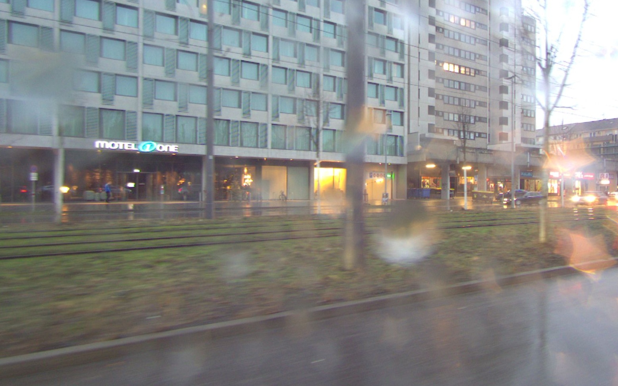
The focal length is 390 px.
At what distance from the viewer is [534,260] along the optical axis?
21.4 ft

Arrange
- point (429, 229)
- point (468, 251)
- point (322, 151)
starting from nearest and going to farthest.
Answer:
1. point (468, 251)
2. point (429, 229)
3. point (322, 151)

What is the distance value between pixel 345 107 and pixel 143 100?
32.3 metres

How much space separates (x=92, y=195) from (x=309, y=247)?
32.4m

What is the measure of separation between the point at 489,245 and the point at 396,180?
40.7m

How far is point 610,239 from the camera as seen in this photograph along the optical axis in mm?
9133

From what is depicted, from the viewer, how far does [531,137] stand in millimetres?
8396

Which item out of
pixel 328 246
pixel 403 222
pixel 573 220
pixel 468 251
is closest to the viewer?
pixel 468 251

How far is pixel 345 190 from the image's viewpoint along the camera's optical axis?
19.9 feet

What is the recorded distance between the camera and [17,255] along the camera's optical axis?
23.6 ft

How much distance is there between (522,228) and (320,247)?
678 cm

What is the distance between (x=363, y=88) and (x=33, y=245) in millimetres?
6907

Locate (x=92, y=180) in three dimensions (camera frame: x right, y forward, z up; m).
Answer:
(-18.22, 34.75, 1.01)

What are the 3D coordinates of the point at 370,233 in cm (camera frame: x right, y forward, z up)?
(154, 965, -97)

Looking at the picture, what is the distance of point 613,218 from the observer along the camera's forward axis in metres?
14.1

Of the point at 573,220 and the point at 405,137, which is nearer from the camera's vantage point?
the point at 573,220

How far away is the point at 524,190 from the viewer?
8491 mm

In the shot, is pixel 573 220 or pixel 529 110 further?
pixel 573 220

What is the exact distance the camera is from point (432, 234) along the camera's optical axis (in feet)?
31.5

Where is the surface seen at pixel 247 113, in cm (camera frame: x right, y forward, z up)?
(-582, 3812, 738)

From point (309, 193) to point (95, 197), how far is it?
20.1 meters

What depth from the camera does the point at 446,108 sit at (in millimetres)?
65503

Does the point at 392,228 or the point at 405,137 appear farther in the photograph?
the point at 405,137
